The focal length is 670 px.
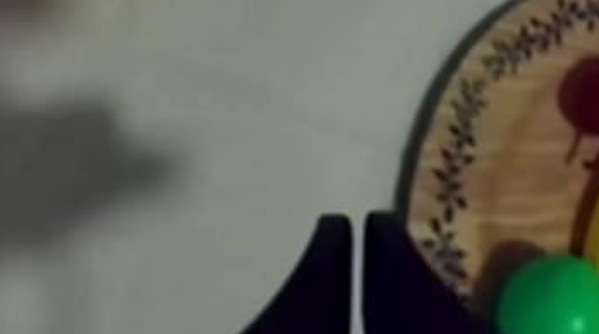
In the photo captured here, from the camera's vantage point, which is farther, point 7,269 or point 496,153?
point 496,153

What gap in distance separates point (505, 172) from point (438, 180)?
0.156ft

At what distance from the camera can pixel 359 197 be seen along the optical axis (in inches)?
14.15

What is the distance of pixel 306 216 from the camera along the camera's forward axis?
35.2 cm

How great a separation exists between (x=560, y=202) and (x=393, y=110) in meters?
0.12

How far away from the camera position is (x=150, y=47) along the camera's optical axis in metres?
0.33

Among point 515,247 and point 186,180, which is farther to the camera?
point 515,247

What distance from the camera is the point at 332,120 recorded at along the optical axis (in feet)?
1.17

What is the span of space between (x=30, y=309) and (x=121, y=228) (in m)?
0.07

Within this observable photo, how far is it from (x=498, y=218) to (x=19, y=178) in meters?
0.27

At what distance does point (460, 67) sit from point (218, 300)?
0.18m

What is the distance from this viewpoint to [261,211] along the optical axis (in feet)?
1.13

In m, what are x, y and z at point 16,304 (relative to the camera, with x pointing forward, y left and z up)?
(0.312, 0.144, -0.071)

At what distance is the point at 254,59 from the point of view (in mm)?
347

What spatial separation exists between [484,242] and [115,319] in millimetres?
208

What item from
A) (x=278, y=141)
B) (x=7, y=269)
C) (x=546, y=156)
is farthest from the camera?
(x=546, y=156)

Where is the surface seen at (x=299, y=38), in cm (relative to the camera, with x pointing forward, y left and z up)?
(35.3, 0.0, 6.9)

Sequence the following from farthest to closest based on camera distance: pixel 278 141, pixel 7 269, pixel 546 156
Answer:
pixel 546 156 > pixel 278 141 > pixel 7 269

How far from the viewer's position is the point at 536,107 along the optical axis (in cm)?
38.2

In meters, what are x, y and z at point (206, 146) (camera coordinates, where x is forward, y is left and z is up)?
(0.340, 0.048, 0.010)

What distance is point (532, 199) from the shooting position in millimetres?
383

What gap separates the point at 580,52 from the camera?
387 millimetres

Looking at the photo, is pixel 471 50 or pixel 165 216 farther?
pixel 471 50
